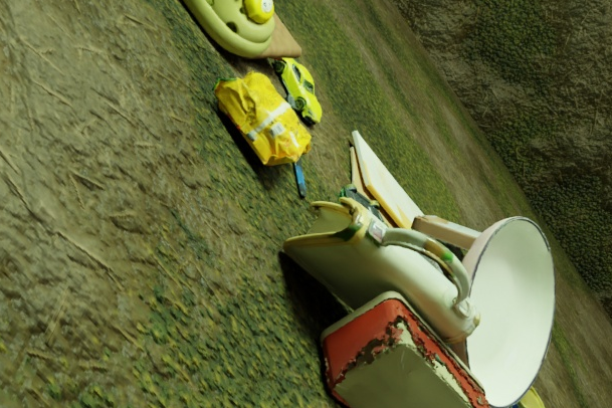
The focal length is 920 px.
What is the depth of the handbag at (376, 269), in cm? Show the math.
Opposite edges: (288, 239), (472, 332)
True size ≈ 18.1 cm
Size in the image = √((472 − 288)² + (332 − 239)²) = 206 px
Depth = focal length × true size ÷ size in the image = 920 × 18.1 ÷ 206 = 80.8 cm
